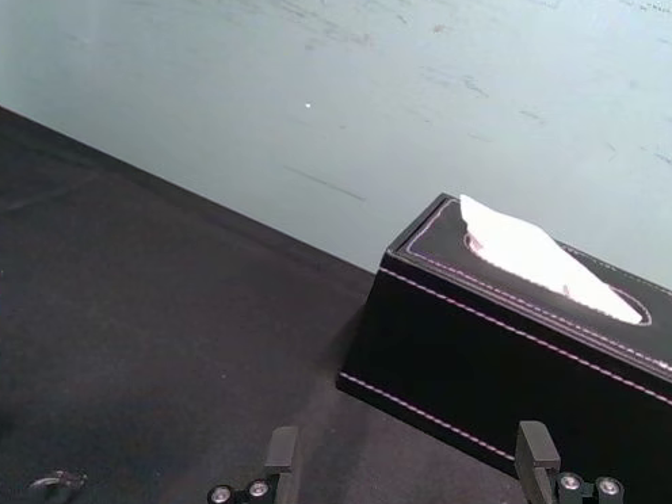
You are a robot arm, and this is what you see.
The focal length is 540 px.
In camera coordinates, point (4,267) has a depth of 33 cm.
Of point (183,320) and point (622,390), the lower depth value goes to point (622,390).
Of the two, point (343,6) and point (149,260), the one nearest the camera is point (149,260).
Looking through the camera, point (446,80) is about 61 cm away.
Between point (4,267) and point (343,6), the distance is 47 cm.
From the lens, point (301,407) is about 29 cm away.
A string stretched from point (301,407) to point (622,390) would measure 16 cm.
